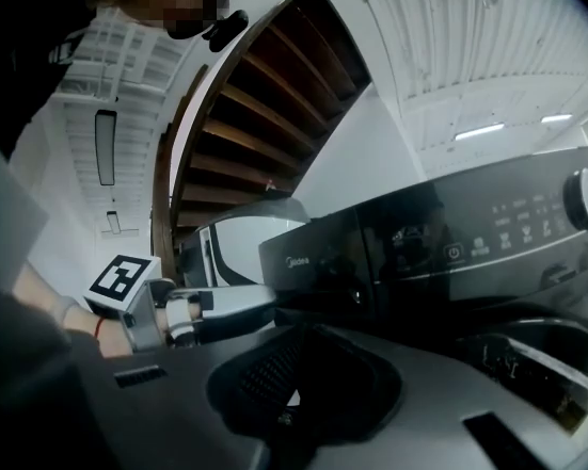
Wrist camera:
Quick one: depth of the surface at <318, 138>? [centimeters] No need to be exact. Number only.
183
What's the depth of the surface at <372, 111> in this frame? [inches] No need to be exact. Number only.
60
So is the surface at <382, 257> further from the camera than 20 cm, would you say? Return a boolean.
false
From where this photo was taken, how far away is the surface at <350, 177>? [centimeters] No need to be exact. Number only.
169
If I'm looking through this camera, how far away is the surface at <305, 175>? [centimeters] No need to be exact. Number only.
197
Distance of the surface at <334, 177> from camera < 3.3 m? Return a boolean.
true
